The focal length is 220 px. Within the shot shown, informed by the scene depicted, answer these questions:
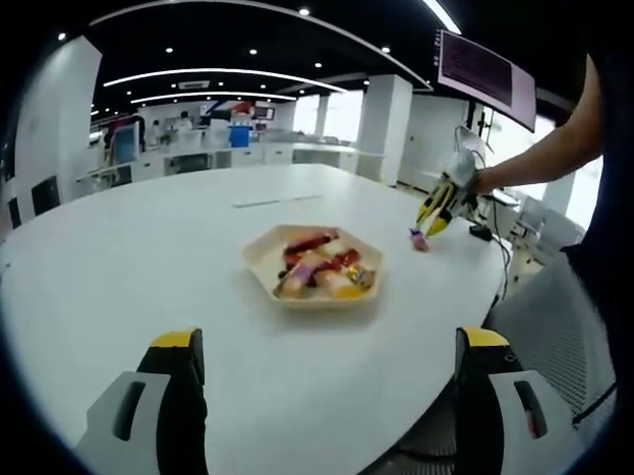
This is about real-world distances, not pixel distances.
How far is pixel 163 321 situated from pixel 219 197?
1.558 ft

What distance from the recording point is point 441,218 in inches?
16.01

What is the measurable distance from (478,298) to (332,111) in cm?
615.3

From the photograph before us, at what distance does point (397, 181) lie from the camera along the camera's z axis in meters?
4.934

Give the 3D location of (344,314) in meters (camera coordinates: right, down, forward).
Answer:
(0.034, 0.097, 0.257)

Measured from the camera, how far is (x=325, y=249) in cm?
38.2

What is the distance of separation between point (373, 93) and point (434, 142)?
1.761 metres

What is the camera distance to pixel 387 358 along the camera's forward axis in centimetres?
19.9

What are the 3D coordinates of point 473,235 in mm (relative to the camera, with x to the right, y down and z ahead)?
(509, -8, 567)

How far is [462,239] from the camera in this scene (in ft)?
1.720

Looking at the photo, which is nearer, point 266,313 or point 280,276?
point 266,313

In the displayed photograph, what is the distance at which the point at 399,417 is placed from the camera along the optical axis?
134mm

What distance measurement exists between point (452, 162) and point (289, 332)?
1.353 feet

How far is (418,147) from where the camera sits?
172.23 inches

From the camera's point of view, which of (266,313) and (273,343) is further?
(266,313)

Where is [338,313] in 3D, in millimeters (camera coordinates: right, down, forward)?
(26, 96, 258)

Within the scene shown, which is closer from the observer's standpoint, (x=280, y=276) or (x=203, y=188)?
(x=280, y=276)

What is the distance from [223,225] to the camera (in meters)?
0.445

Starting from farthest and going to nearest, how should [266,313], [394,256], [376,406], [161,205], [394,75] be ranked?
[394,75]
[161,205]
[394,256]
[266,313]
[376,406]

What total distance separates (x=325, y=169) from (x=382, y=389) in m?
1.171

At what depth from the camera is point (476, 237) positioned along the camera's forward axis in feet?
1.814

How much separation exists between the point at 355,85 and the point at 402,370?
6.129 m

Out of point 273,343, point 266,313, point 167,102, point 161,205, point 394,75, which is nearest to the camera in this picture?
point 273,343
